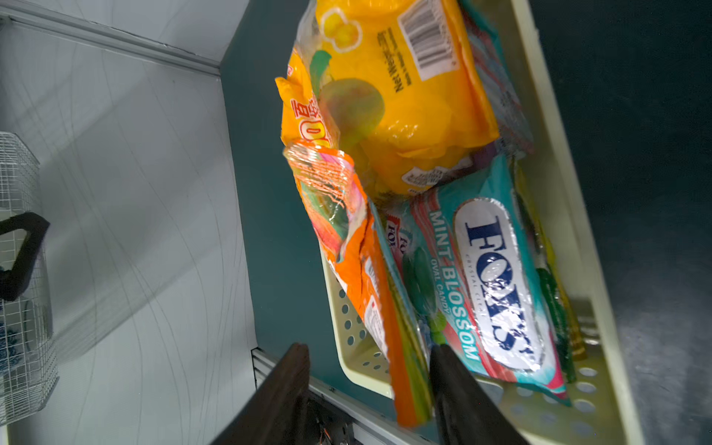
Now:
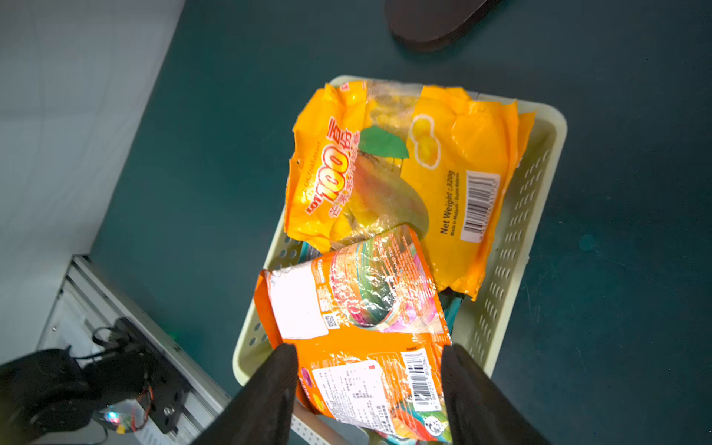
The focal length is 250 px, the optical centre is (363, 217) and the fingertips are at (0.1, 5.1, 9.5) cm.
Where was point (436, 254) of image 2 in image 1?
[406, 115]
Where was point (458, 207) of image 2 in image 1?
[401, 54]
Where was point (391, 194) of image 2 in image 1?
[340, 106]
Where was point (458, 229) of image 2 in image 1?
[413, 73]
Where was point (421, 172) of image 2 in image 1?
[348, 57]
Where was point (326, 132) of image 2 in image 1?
[294, 114]
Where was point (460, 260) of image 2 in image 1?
[440, 101]
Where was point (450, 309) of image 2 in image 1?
[491, 173]
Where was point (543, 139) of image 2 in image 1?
out of view
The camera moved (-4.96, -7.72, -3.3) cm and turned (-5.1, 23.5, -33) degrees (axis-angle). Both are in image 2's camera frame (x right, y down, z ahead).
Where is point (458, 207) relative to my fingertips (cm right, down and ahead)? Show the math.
Match in image 1: (401, 54)
Lens distortion: small
With the camera's turn undone = (401, 54) rotated by (5.1, -23.5, 33) degrees = (393, 51)
Shift in y = 51 − 207 = -156 px
Pixels from centre = 51 − 217 = -166 px
Depth = (focal length × move down − pixels from centre × move ahead) ÷ shift = (250 × (-7.72) − (-166) × (-3.3)) ÷ (-156) = (-1930 − 547.8) ÷ (-156) = -2477.8 ÷ (-156) = 15.9 cm
Right of the camera = (x − centre x) × depth ÷ focal length = (458 − 363) × 15.9 ÷ 250 = 6.0 cm
Down from the camera = (y − centre y) × depth ÷ focal length = (207 − 217) × 15.9 ÷ 250 = -0.6 cm
Offset = (right, down, depth) − fingertips = (6.0, -0.6, 15.9) − (0.1, 5.1, 9.5) = (5.9, -5.7, 6.4) cm
If I closed now, would that point be between the fingertips? no
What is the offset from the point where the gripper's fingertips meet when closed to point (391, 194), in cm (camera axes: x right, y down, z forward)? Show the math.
Match in image 1: (340, 106)
Lens distortion: small
With the camera's turn undone = (340, 106) rotated by (5.1, -23.5, 33) degrees = (313, 45)
Shift in y = 45 − 194 = -149 px
Pixels from centre = 45 − 217 = -172 px
Depth = (focal length × move down − pixels from centre × move ahead) ÷ shift = (250 × (-7.72) − (-172) × (-3.3)) ÷ (-149) = (-1930 − 567.6) ÷ (-149) = -2497.6 ÷ (-149) = 16.8 cm
Right of the camera ≈ 1.8 cm
Down from the camera ≈ -1.4 cm
Offset = (right, down, depth) − fingertips = (1.8, -1.4, 16.8) − (0.1, 5.1, 9.5) = (1.7, -6.5, 7.3) cm
If I closed now, would that point be between the fingertips? no
